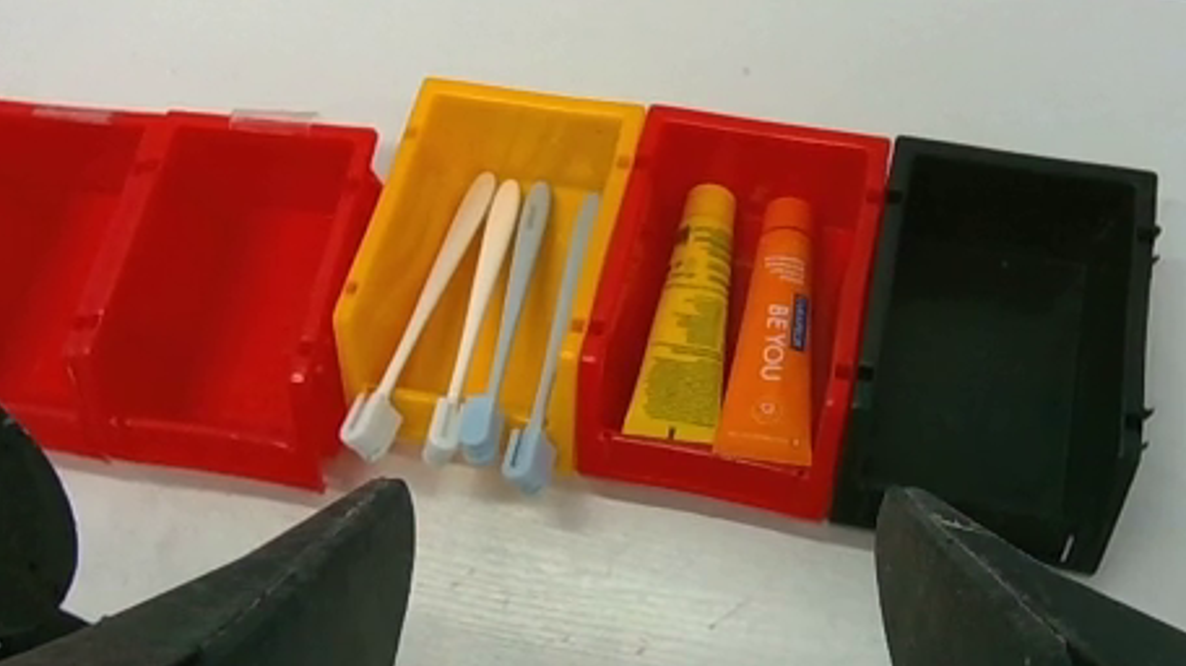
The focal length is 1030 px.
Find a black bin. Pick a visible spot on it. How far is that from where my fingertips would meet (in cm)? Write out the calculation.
Where the fingertips would meet: at (640, 508), depth ~ 14.9 cm
Black bin: at (1005, 344), depth ~ 52.3 cm
Forward = object depth - fingertip depth = 52.3 - 14.9 = 37.4 cm
Right of the fingertips ~ 17.9 cm
Down from the fingertips ~ -3.6 cm
Total distance = sqrt(forward**2 + right**2 + down**2) = sqrt(37.4**2 + 17.9**2 + (-3.6)**2) = 41.6 cm
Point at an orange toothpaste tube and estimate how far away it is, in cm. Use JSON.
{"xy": [773, 344], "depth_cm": 49.4}
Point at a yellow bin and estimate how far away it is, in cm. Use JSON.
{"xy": [420, 188], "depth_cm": 52.8}
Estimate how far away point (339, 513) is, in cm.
12.6
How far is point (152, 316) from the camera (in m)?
0.532
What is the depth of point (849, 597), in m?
0.489
